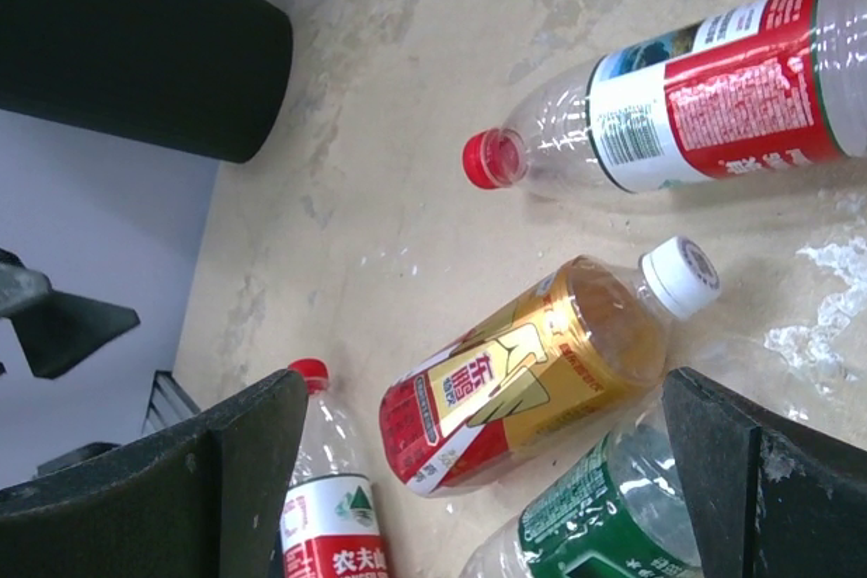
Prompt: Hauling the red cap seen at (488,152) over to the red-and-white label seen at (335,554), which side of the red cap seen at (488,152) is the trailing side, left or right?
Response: right

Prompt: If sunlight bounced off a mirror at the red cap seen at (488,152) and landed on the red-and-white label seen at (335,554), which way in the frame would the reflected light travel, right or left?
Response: left

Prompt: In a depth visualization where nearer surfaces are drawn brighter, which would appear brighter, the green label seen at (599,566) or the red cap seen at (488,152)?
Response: the green label

